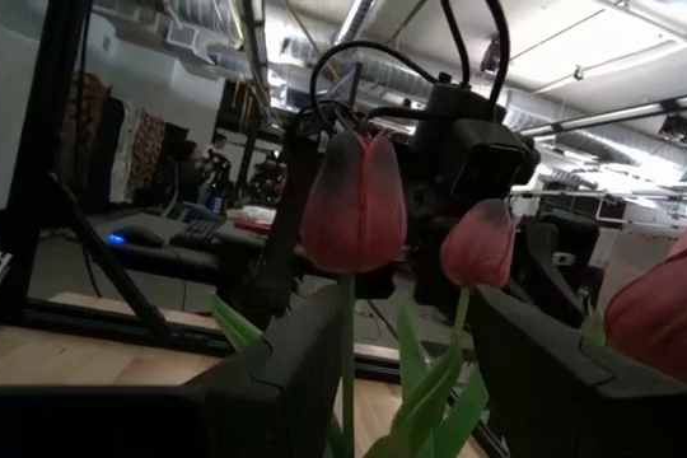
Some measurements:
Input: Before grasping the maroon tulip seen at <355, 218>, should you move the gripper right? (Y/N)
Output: N
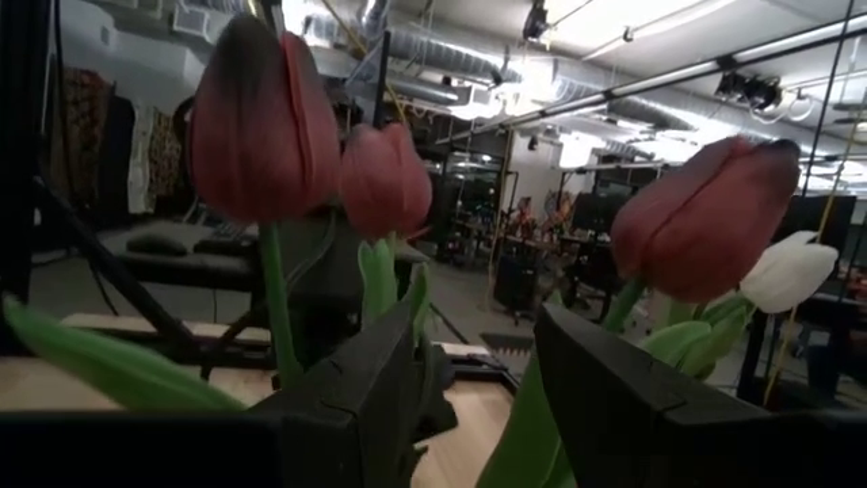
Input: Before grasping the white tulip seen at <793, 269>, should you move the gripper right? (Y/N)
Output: Y
